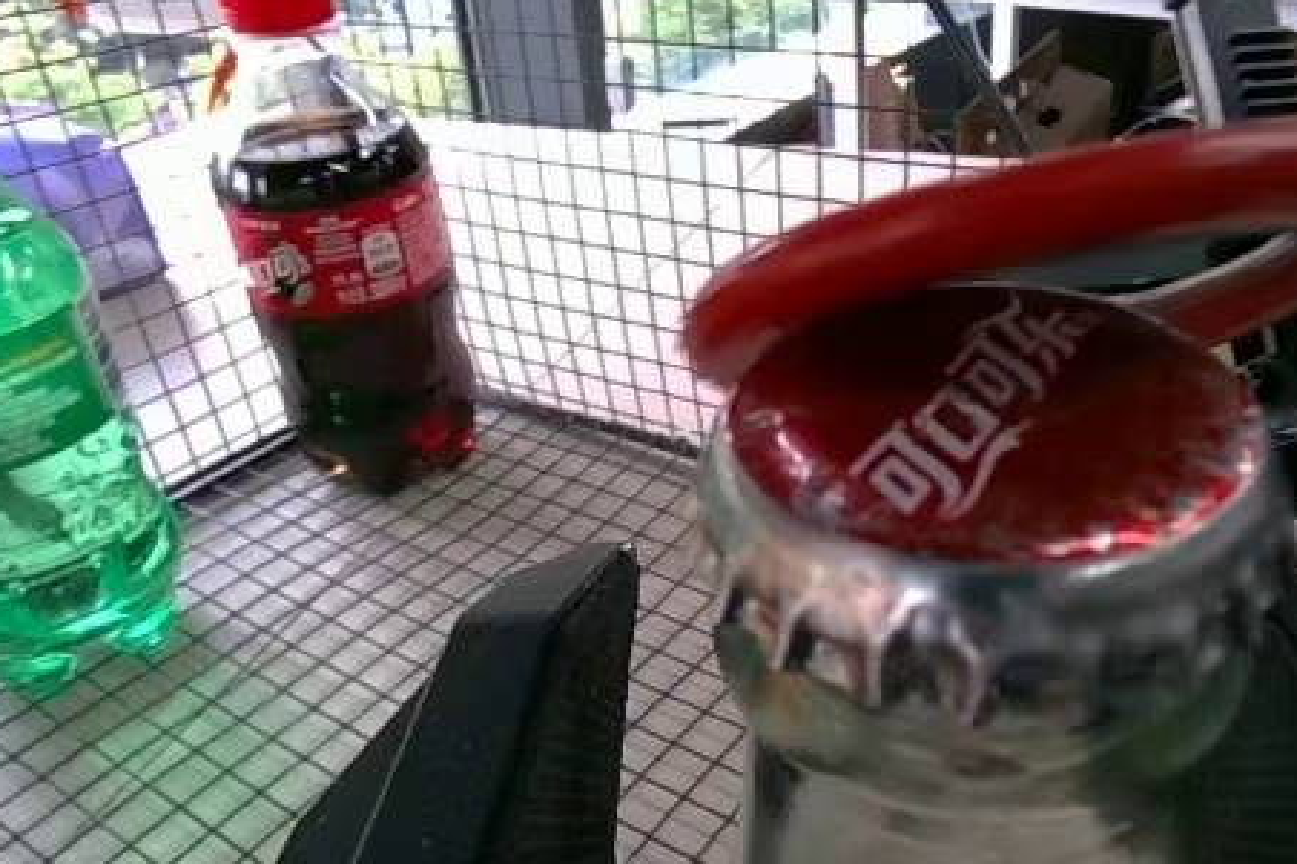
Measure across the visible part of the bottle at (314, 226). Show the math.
Physical size: about 5.7 cm
Edges: (236, 252), (435, 188)
Size in the image = sqrt((435 - 236)^2 + (252 - 188)^2) = 209 px
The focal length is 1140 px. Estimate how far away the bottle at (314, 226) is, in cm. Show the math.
Distance = focal length * physical size / size in the image = 1140 * 5.7 / 209 = 31.1 cm
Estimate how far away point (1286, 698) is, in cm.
7.3
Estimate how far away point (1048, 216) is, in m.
0.060
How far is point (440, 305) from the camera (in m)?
0.342
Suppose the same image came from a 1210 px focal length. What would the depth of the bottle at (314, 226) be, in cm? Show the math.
Distance = focal length * physical size / size in the image = 1210 * 5.7 / 209 = 33.0 cm
